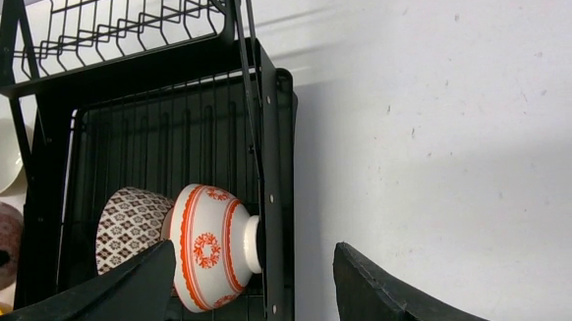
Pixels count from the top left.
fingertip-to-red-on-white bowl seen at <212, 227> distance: 158 mm
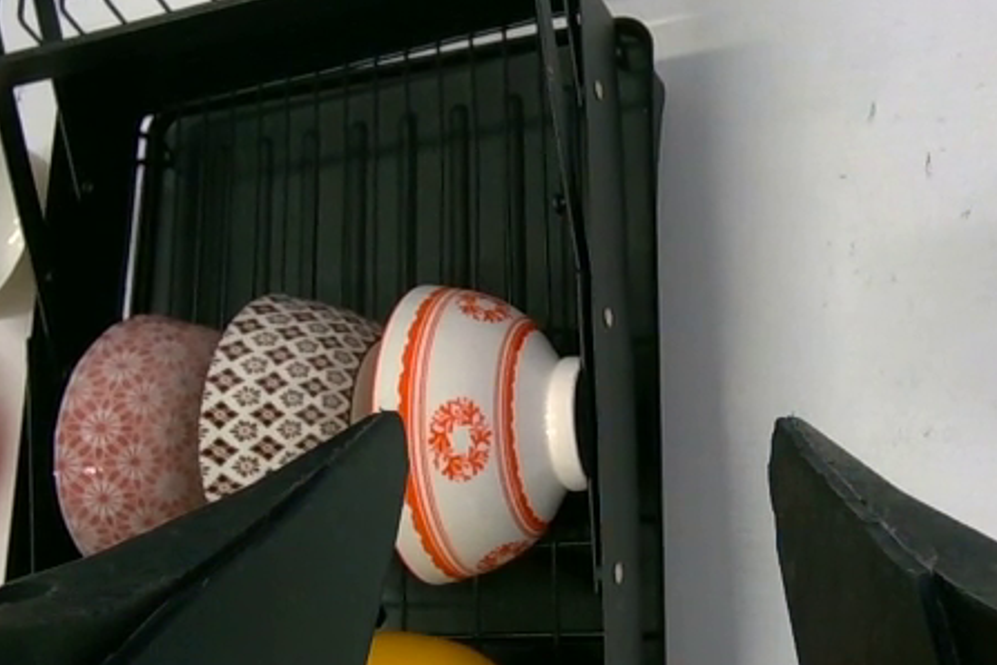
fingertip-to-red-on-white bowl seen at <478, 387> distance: 152 mm
